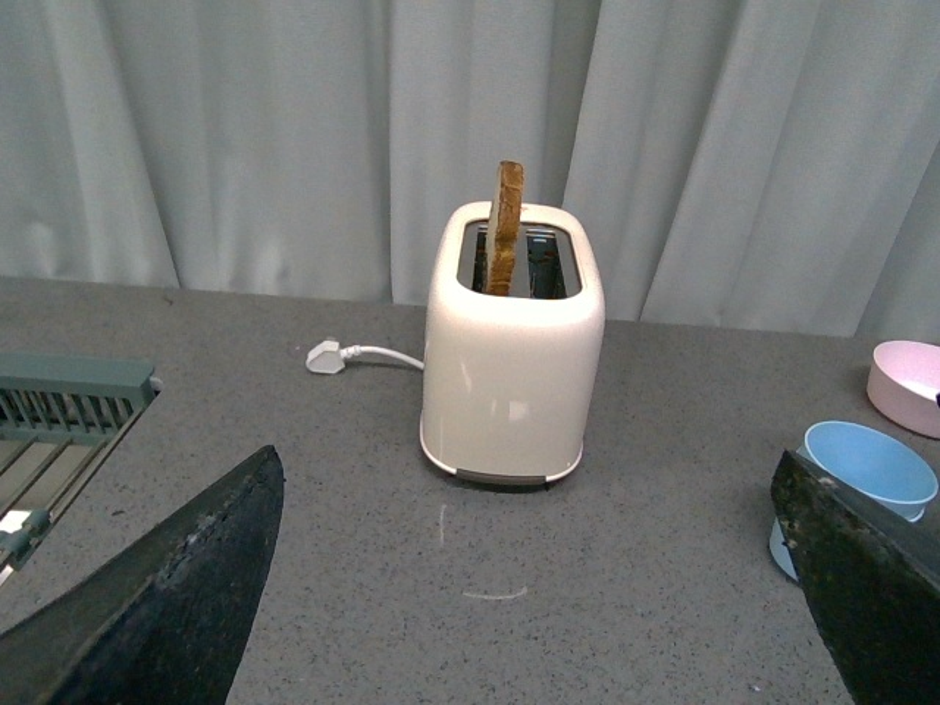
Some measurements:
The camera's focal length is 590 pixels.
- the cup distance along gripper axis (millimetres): 247
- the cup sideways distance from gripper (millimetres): right 277
